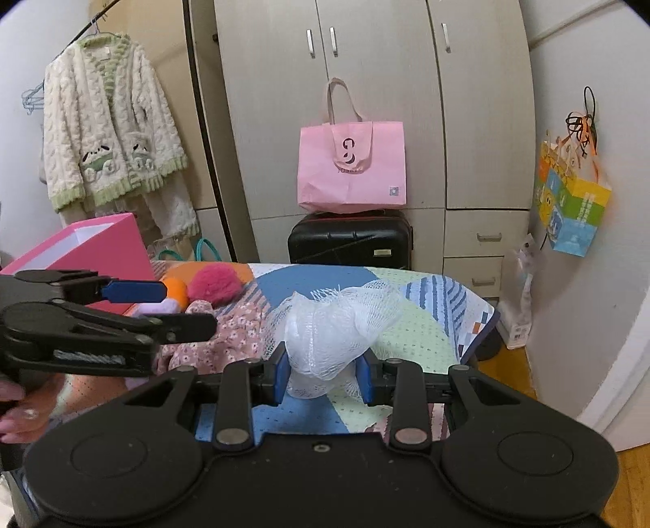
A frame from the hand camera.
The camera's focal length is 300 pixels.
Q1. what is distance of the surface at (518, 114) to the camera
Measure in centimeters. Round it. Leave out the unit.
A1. 74

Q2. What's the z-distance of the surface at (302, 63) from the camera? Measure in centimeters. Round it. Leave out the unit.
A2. 79

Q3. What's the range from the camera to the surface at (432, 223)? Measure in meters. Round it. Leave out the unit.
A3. 1.00

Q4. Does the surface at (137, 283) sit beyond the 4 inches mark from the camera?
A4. yes

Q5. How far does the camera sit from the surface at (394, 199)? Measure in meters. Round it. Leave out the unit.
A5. 0.81

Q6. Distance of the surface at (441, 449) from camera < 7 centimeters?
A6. yes

